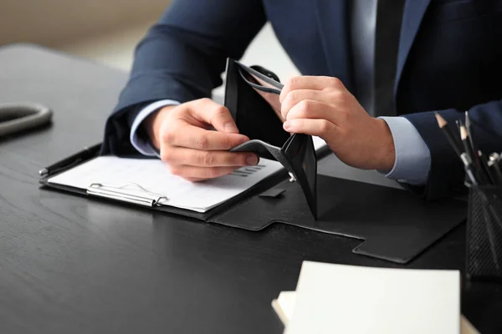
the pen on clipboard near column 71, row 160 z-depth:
4.7 ft.
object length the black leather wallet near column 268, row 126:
0.7 ft.
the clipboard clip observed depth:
4.3 ft.
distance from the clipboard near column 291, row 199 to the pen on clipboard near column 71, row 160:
1.0 ft.
